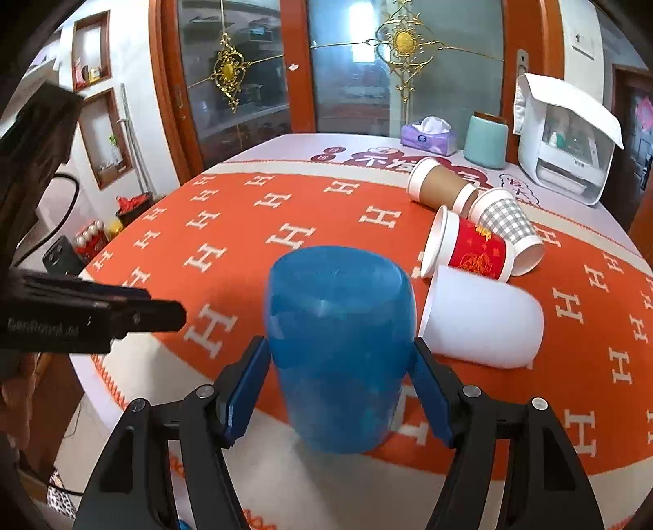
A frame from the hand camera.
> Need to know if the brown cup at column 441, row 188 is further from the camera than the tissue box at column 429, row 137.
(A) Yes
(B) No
B
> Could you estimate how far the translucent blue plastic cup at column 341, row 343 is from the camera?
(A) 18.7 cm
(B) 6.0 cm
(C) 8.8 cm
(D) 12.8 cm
C
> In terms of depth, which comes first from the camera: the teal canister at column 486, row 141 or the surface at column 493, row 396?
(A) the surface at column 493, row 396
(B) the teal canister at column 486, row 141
A
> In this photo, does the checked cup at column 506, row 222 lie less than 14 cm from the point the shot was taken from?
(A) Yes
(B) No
B
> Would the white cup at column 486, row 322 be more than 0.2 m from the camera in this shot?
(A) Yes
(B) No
B
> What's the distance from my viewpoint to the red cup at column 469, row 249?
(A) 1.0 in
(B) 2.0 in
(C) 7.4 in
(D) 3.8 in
C
